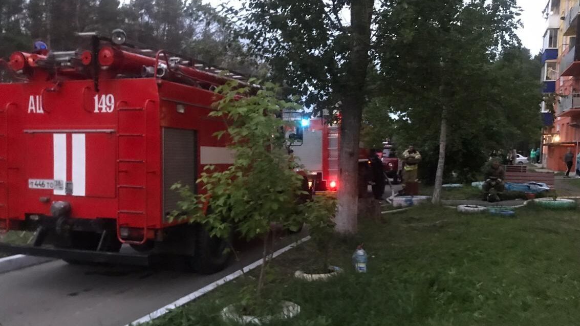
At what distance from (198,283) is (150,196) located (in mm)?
1617

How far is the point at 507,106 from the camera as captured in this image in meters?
13.4

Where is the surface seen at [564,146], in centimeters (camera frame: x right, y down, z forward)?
(1888, -116, 3627)

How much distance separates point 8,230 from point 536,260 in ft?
22.5

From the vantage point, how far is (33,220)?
6893 millimetres

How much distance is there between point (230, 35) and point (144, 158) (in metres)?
3.29

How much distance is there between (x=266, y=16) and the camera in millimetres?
7980

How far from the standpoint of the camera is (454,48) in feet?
27.3

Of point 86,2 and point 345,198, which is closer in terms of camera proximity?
point 345,198

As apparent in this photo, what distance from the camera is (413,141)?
17.2 metres

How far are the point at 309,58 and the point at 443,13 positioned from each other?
6.81 ft

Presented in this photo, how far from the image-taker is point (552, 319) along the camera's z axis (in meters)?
4.57

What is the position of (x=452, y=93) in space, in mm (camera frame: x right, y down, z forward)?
(3269, -1401, 10658)

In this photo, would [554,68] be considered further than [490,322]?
Yes

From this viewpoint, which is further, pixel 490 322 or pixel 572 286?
pixel 572 286

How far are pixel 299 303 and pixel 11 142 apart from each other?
4.30 metres

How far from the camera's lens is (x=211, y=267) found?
7.43 meters

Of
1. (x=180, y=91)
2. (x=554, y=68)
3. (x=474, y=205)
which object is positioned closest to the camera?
(x=180, y=91)

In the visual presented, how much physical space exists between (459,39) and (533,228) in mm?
3475

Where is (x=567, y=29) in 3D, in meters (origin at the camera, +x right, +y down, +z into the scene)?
(18.87, -9.09, 36.05)

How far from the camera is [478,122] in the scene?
1300 cm

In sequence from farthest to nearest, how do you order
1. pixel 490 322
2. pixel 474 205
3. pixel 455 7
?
pixel 474 205 → pixel 455 7 → pixel 490 322

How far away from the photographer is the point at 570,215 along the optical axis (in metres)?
10.6
